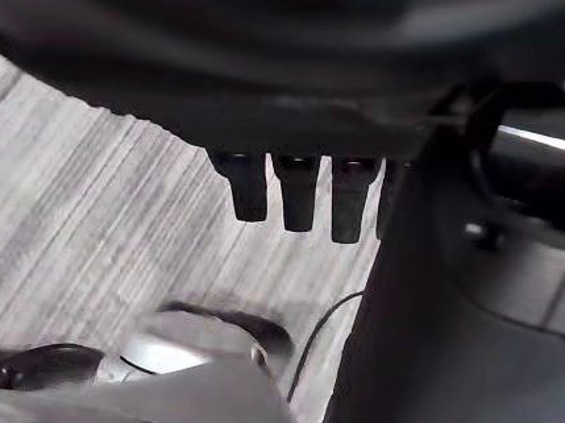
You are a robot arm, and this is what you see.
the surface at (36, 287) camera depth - 0.585 metres
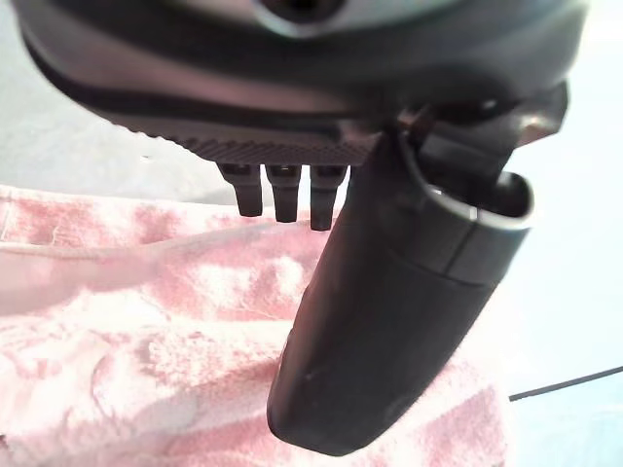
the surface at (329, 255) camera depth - 0.069 metres
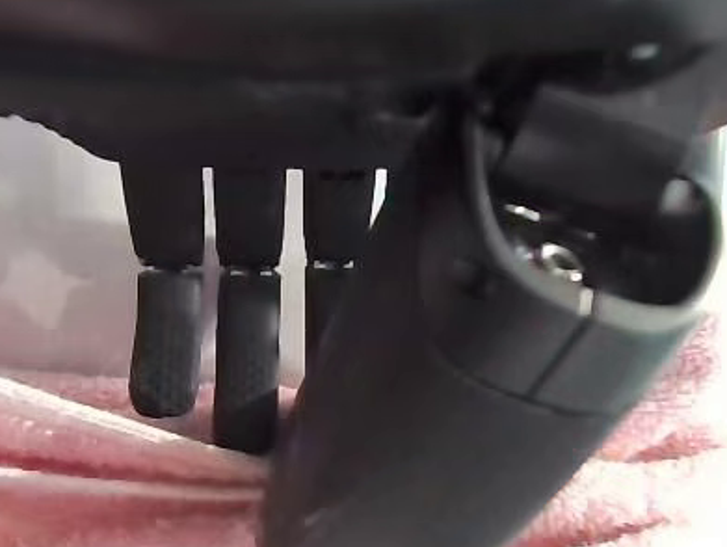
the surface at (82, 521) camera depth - 0.102 metres
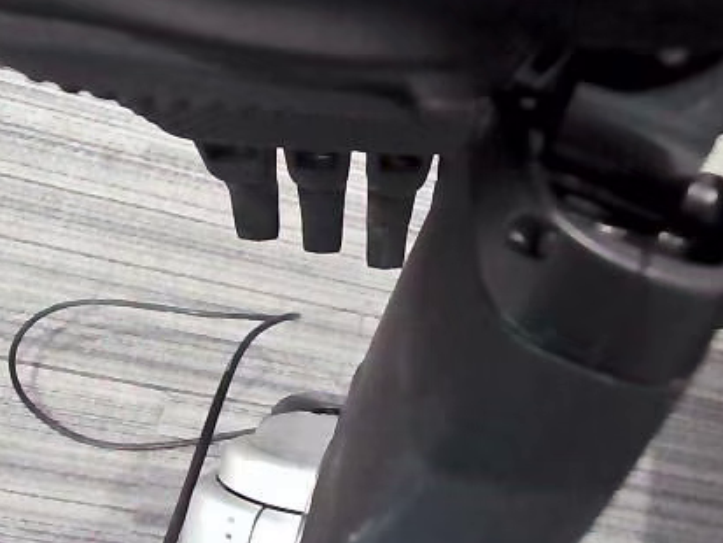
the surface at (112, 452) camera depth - 0.602 metres
